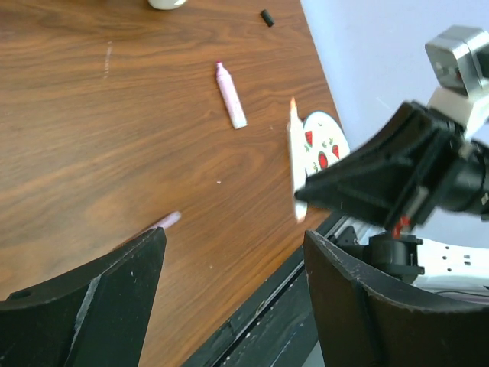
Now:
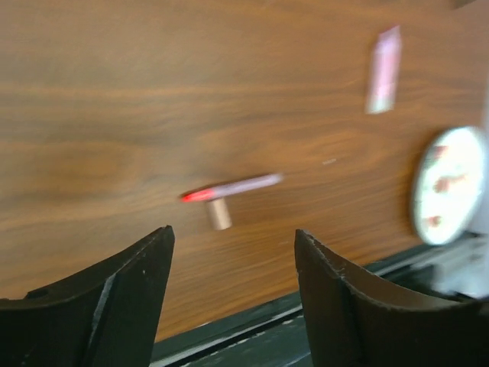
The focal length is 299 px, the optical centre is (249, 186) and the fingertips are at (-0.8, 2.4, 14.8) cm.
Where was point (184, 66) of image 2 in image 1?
[47, 154]
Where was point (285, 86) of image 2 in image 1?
[151, 136]
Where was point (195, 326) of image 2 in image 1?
out of view
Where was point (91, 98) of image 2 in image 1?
out of view
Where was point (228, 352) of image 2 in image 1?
out of view
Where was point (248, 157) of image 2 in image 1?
[143, 208]
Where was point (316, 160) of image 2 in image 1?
[205, 187]
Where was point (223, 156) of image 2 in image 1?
[118, 217]
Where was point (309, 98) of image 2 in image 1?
[177, 138]
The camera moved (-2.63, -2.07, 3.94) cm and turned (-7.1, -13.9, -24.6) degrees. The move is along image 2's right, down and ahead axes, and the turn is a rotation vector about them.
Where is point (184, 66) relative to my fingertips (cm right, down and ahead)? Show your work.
Same point in image 1: (47, 154)
Lens distortion: small, but there's too little parallax to triangulate reliably
Depth by eye ≈ 24.8 cm
Right of the camera = (x - centre x) · depth / focal length = (184 - 249) · 24.8 / 299 = -5.4 cm
Down from the camera = (y - centre y) · depth / focal length = (66 - 186) · 24.8 / 299 = -10.0 cm
Offset = (right, down, depth) - fingertips = (-5.4, -10.0, 24.8) - (-0.8, 2.4, 14.8) = (-4.6, -12.4, 10.0) cm
Between the fingers? no
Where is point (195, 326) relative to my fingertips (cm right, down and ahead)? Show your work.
Same point in image 1: out of view, so can't triangulate
Depth by eye ≈ 30.5 cm
Right of the camera = (x - centre x) · depth / focal length = (195 - 249) · 30.5 / 299 = -5.5 cm
Down from the camera = (y - centre y) · depth / focal length = (326 - 186) · 30.5 / 299 = 14.3 cm
Offset = (right, down, depth) - fingertips = (-5.5, 14.3, 30.5) - (-0.8, 2.4, 14.8) = (-4.7, 11.9, 15.7) cm
Between the fingers? no
